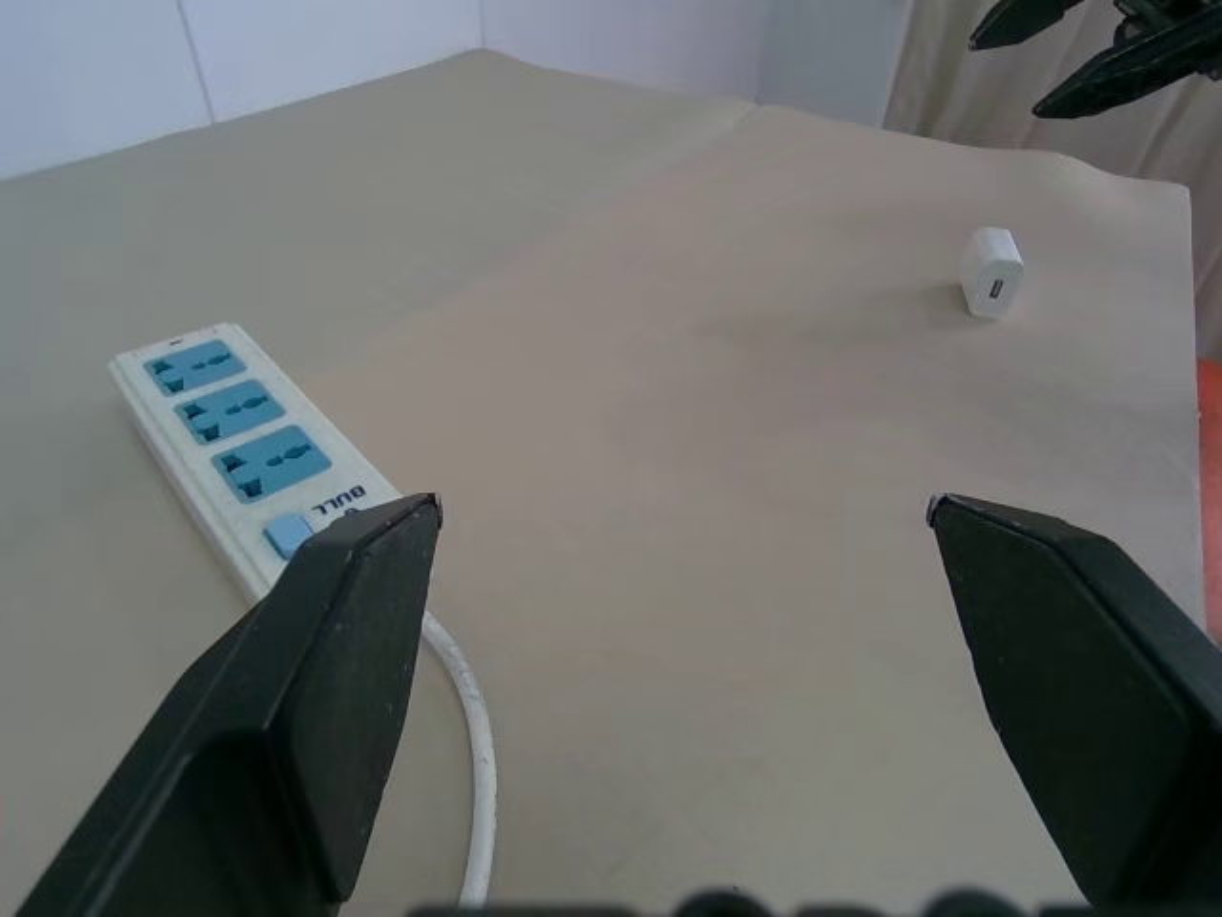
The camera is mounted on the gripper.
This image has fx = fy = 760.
Query: What is the longest measurement of the small white block at (991, 270)? Roughly is fine.
Result: Roughly 6 centimetres
Query: Along the viewing direction, how far away is the small white block at (991, 270)? Roughly is fine.
Result: Roughly 43 centimetres
